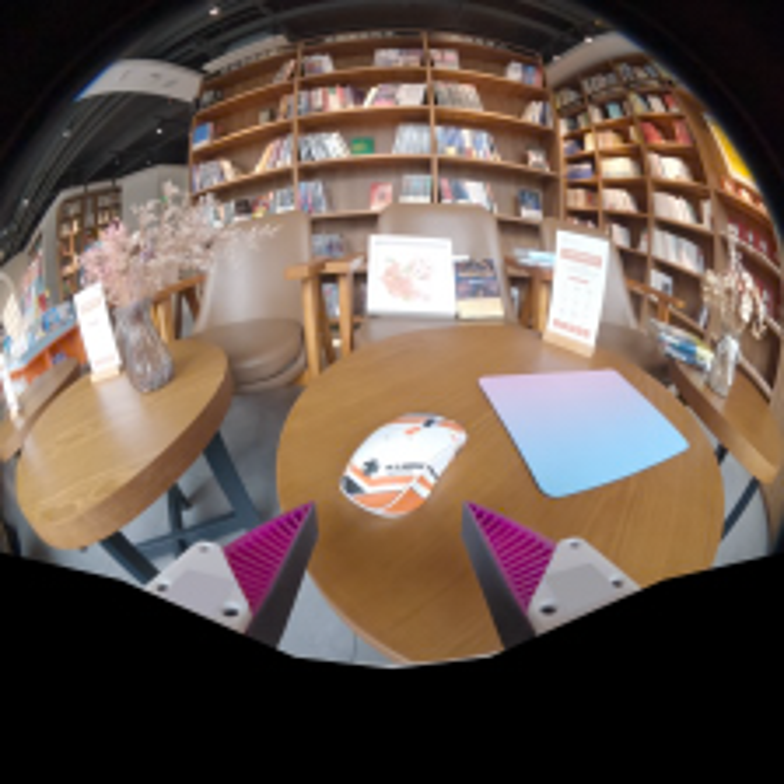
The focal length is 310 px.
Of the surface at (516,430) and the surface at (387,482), the surface at (387,482) is higher.
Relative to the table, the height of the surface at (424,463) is 29 mm.
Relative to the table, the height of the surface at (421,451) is 32 mm.
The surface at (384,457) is 34 mm above the table.
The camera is 198 mm above the table.
